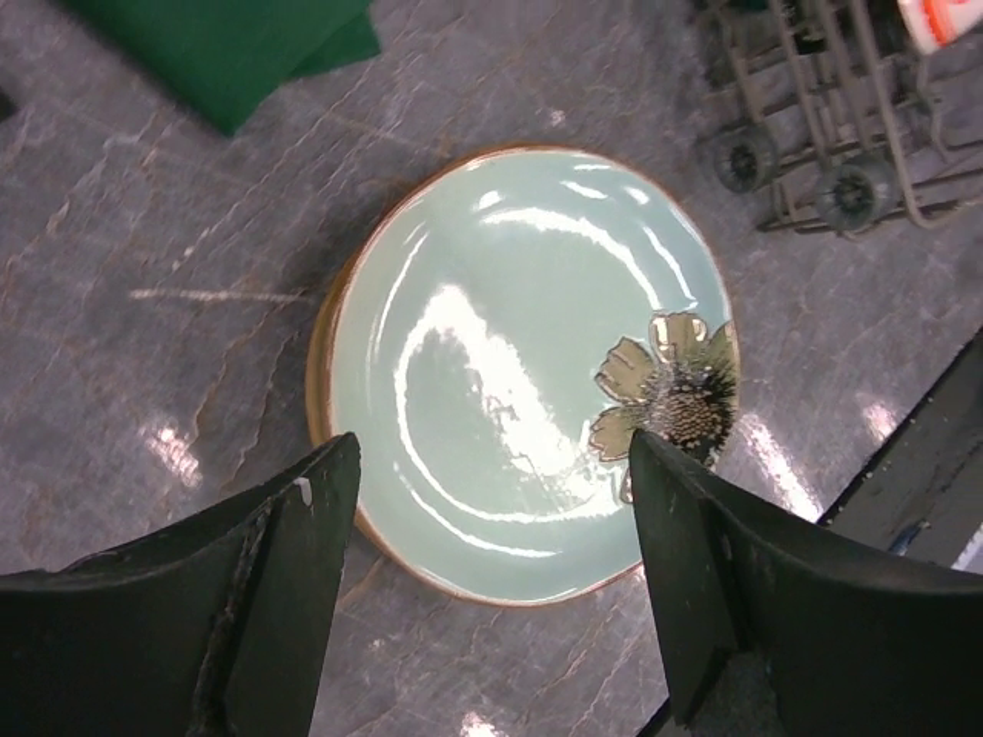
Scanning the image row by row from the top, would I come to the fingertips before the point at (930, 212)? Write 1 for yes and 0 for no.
0.
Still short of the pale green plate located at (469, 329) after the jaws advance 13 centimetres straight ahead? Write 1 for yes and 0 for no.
0
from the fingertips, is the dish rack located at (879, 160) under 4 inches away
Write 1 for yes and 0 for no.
0
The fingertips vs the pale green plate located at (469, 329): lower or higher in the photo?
Lower.
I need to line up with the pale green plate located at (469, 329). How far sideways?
1.2 centimetres left.
